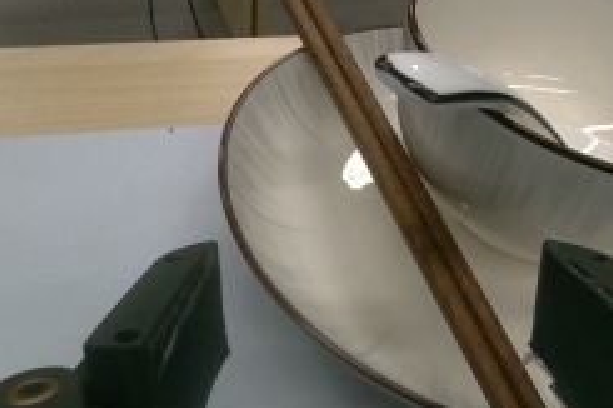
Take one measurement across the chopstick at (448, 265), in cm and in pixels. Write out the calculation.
True size ≈ 1.1 cm
Endpoints: (427, 277), (462, 258)
Size in the image = √((462 - 427)² + (277 - 258)²) = 40 px
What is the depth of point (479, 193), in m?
0.140
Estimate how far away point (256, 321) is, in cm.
16.6
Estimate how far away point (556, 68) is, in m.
0.192
